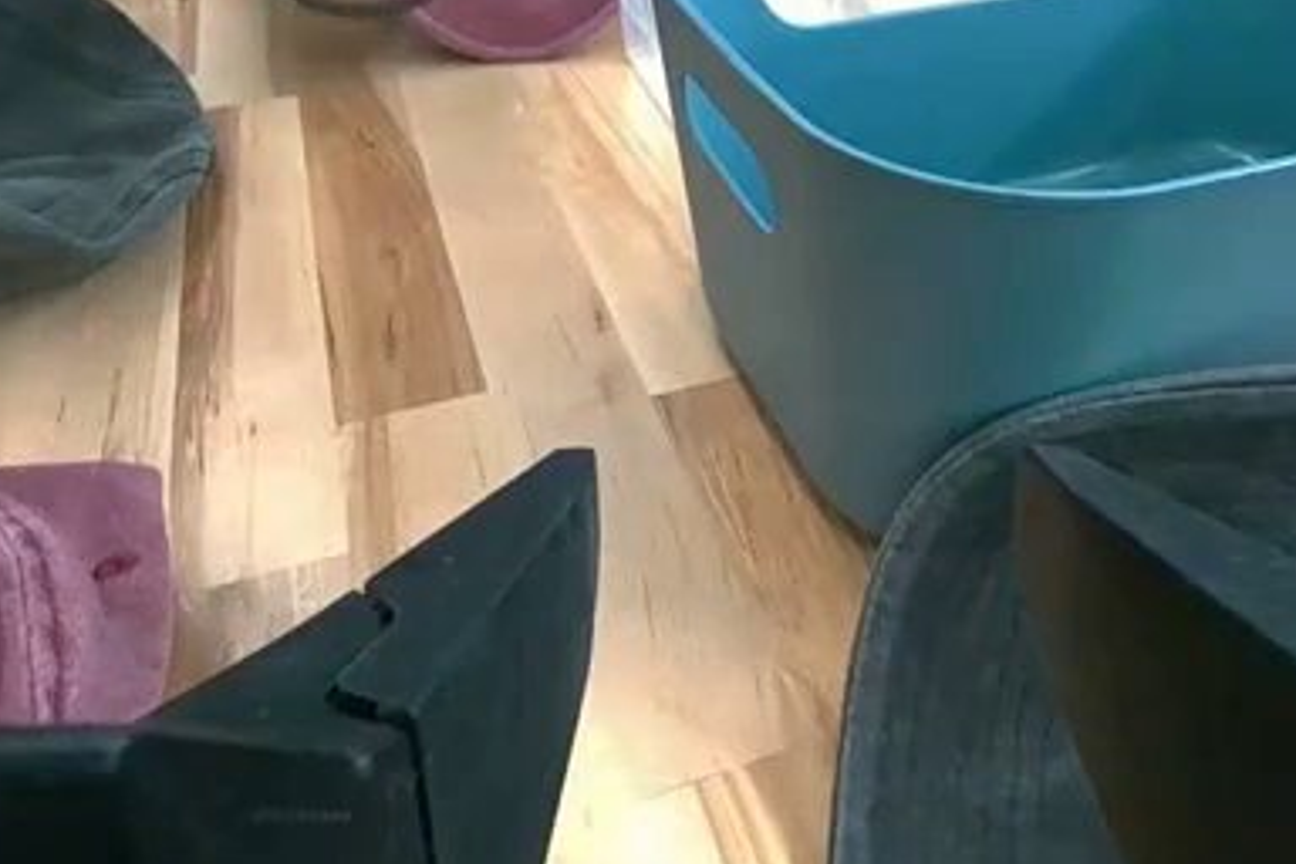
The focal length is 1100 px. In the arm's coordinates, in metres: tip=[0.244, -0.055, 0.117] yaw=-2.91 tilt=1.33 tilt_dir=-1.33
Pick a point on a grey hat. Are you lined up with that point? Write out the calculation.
Grey hat: pixel (973, 673)
Where the gripper would land if lowered straight down: below the picture
Gap right in the picture ≈ 0.038 m
Gap up in the picture ≈ 0.061 m
Picture right, in the arm's axes = (cos(yaw), sin(yaw)) = (cos(-2.91), sin(-2.91)) = (-0.973, -0.230)
Picture up, in the arm's axes = (-sin(yaw), cos(yaw)) = (0.230, -0.973)
Move = gap right × picture right + gap up × picture up = 0.038 × (-0.973, -0.230) + 0.061 × (0.230, -0.973) = (-0.023, -0.068) m
Target = tip + move = (0.244, -0.055) + (-0.023, -0.068) = (0.221, -0.123) m
Length of the move = √((-0.023)² + (-0.068)²) = 0.072 m
Lined up (within 0.02 m)? 0.072 ≥ 0.02, so no
